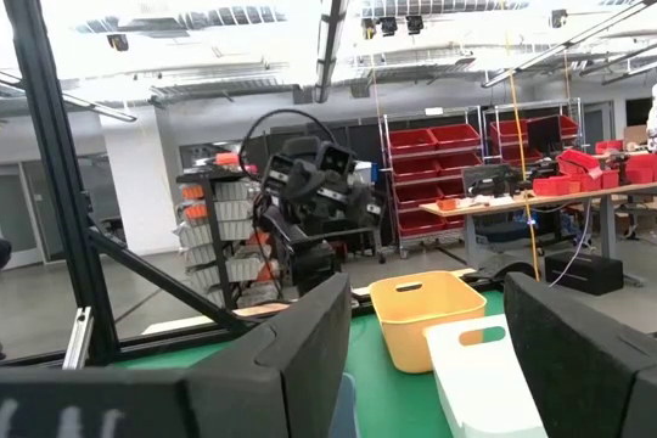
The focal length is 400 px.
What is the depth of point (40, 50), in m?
0.583
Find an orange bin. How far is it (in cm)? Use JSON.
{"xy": [424, 299], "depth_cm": 65.3}
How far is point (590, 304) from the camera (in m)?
2.563
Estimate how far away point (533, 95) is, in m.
5.098
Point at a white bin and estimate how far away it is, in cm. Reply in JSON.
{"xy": [490, 411], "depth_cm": 38.9}
